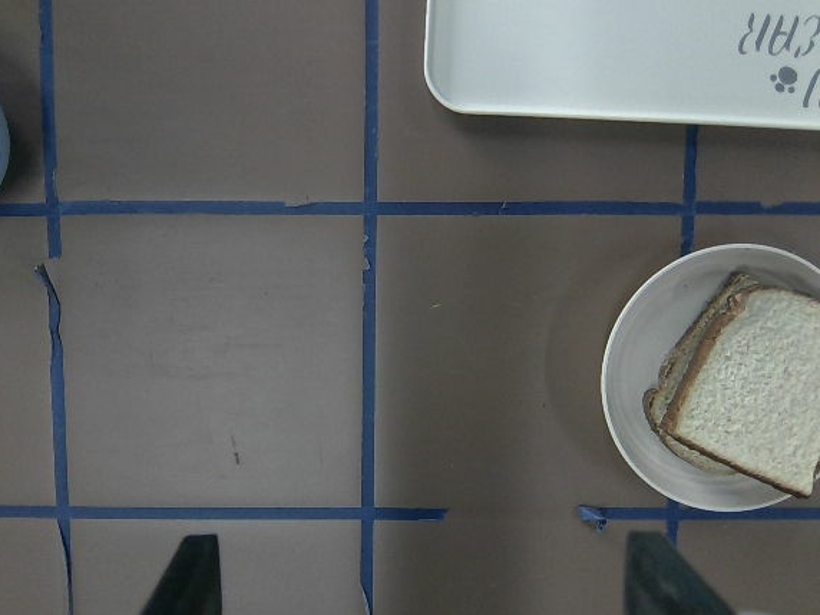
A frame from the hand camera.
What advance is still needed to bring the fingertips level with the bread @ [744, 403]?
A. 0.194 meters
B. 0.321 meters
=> B.
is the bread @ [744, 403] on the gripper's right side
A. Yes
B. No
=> A.
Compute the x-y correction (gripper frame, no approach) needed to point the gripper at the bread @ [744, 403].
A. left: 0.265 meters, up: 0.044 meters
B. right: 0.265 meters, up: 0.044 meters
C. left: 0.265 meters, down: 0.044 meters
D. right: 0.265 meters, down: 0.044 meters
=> D.
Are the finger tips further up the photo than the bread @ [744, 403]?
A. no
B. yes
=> A.
